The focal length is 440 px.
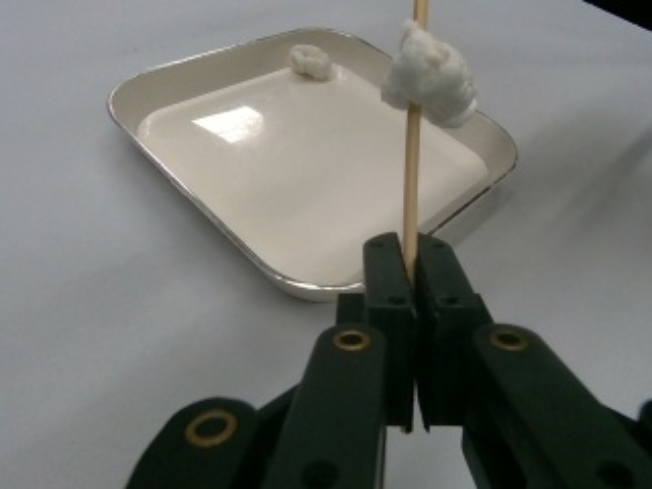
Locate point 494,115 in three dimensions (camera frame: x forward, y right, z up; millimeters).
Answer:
(265, 104, 80)

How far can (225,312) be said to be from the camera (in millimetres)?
156

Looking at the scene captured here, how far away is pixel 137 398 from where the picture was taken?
13.5 cm

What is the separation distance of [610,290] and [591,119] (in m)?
0.149

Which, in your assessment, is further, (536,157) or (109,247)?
(536,157)

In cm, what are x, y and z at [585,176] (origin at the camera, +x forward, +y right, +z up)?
(23.7, 14.5, 3.8)

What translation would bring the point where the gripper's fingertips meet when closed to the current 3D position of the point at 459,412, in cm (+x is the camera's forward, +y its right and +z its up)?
(-3.8, 0.5, -2.2)

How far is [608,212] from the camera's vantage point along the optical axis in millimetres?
218

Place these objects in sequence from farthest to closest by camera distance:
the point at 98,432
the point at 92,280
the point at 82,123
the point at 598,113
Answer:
the point at 598,113 > the point at 82,123 > the point at 92,280 > the point at 98,432

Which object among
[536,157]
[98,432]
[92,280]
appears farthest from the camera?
[536,157]

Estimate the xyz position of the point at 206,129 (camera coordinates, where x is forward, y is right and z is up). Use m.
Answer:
(0.216, -0.057, 0.055)

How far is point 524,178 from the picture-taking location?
22.9 cm

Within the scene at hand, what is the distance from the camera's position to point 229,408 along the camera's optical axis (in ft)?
0.201

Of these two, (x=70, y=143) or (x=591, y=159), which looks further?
(x=591, y=159)

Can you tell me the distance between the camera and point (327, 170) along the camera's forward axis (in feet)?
0.685

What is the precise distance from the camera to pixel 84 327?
14.7 cm

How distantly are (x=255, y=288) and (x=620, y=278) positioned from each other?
16.1 cm

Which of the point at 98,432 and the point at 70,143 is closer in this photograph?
the point at 98,432

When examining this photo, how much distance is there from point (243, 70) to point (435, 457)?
0.209 metres

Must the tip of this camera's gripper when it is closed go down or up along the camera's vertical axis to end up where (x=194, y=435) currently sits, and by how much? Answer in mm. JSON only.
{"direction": "down", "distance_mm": 16}

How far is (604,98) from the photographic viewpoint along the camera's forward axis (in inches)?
11.79

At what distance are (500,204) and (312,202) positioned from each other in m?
0.093

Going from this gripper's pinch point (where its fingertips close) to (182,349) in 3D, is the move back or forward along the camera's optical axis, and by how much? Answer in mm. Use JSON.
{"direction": "forward", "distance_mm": 34}

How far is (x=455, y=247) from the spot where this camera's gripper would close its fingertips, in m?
0.087

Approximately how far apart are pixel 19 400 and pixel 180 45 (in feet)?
0.693

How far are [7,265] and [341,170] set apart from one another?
13.4cm

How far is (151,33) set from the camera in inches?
10.68
